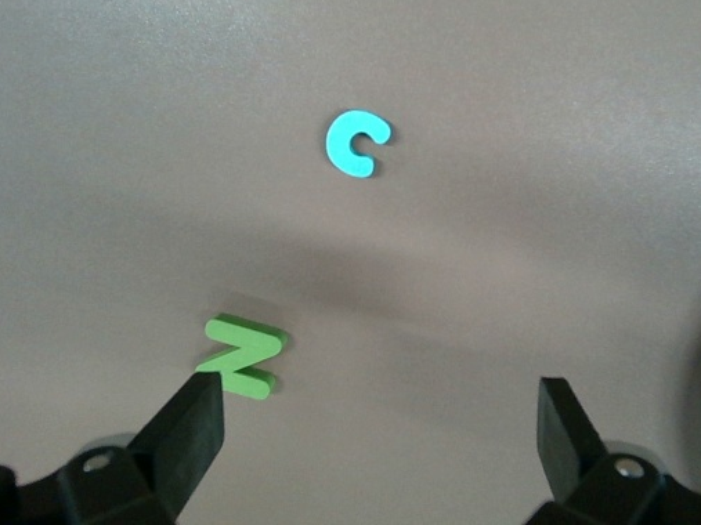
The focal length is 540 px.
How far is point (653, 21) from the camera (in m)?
0.203
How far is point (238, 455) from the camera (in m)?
0.235
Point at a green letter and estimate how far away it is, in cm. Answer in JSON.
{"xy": [244, 354], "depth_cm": 21.8}
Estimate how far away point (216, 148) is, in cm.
21.1
